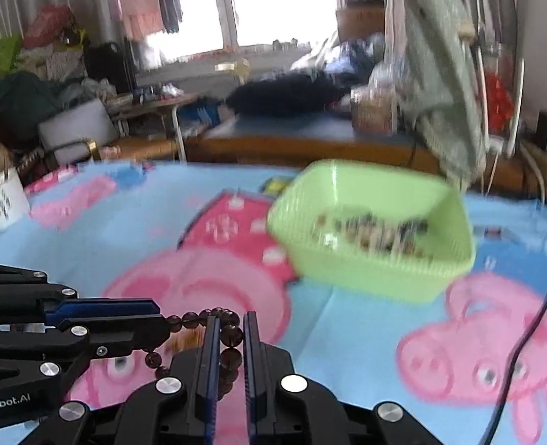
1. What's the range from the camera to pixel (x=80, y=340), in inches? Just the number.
3.7
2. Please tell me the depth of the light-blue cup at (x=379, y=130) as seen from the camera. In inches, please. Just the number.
No light-blue cup in this image
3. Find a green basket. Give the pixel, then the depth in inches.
(x=370, y=233), 11.7 in
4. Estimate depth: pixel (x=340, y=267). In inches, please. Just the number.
9.1
